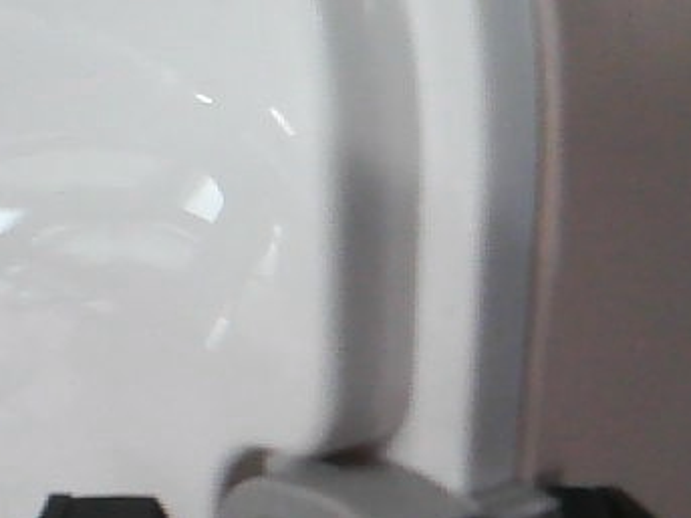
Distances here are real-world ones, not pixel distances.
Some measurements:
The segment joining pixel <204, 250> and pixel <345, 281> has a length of 0.02 metres.
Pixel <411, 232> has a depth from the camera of 0.09 metres.
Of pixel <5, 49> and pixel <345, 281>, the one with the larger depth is pixel <5, 49>.
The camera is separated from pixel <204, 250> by 0.10 metres.
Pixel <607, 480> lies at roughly 0.11 metres from the camera.
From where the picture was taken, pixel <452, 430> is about 0.09 metres away.
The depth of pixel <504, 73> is 0.09 metres.
